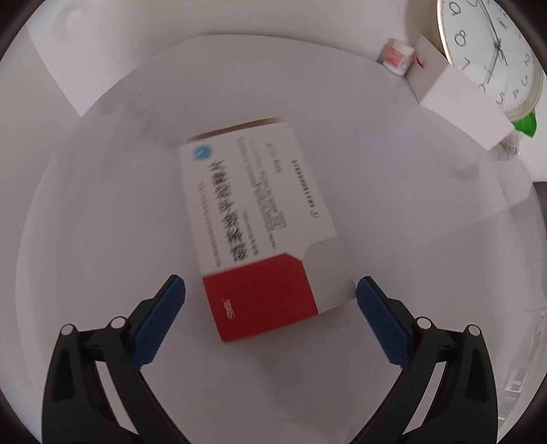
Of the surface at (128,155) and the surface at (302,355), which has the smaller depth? The surface at (302,355)
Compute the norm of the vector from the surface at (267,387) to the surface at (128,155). About 20.3 cm
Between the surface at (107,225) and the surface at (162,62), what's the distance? About 21.6 cm
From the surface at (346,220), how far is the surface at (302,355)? About 9.5 cm
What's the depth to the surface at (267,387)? About 10.4 cm
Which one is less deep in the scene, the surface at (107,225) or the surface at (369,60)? The surface at (107,225)
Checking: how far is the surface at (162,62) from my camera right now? About 18.4 cm
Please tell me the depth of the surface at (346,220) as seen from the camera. About 13.9 cm
